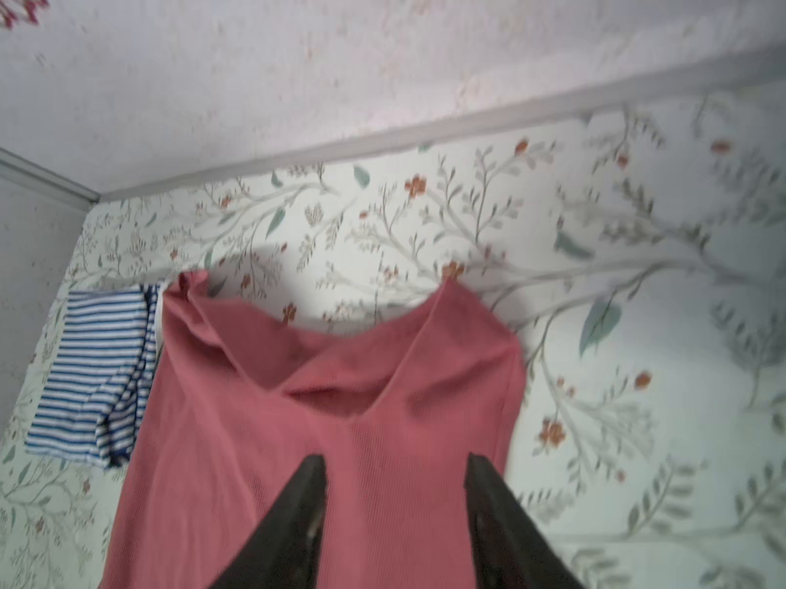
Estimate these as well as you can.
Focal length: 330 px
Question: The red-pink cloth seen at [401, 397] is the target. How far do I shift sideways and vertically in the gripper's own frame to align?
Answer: 0.005m to the right, 0.060m down.

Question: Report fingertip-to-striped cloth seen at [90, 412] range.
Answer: Around 0.406m.

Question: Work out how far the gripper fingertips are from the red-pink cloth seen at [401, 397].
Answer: Around 0.108m.

